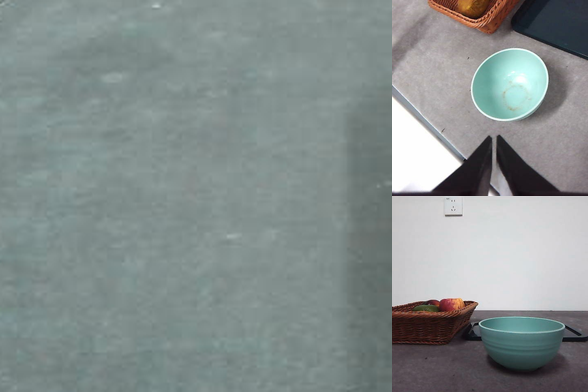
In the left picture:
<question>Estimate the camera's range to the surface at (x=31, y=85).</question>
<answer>55.9 centimeters</answer>
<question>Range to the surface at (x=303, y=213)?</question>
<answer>38.4 centimeters</answer>
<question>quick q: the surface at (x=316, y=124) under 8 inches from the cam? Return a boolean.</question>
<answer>False</answer>
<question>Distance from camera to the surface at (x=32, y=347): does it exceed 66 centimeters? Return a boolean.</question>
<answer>False</answer>
